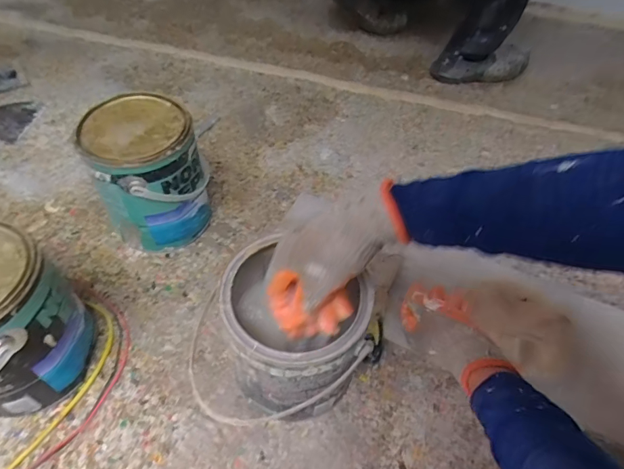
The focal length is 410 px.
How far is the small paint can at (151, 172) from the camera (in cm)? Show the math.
Opposite edges: (114, 96), (184, 245)
Physical size ≈ 26.7 cm
Apparent size = √((184 - 114)² + (245 - 96)²) = 165 px
Distance = focal length × physical size / apparent size = 410 × 26.7 / 165 = 66.3 cm
